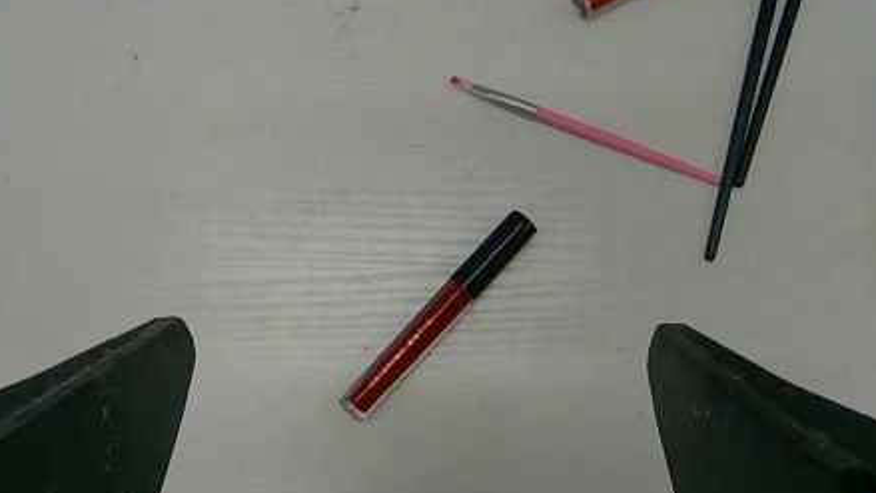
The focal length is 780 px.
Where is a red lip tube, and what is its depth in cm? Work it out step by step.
Location: (485, 264)
Opposite edges: (350, 414), (525, 218)
Span in pixels = √((525 - 350)² + (414 - 218)²) = 263 px
Real span ≈ 10.3 cm
Depth = focal length · real span / span in pixels = 780 · 10.3 / 263 = 30.5 cm
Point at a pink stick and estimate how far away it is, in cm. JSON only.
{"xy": [547, 116], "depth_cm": 32.3}
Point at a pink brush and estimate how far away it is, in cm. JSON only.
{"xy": [503, 100], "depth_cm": 32.4}
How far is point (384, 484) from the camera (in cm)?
30.7
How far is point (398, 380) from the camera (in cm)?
30.7
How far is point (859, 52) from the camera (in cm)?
32.9
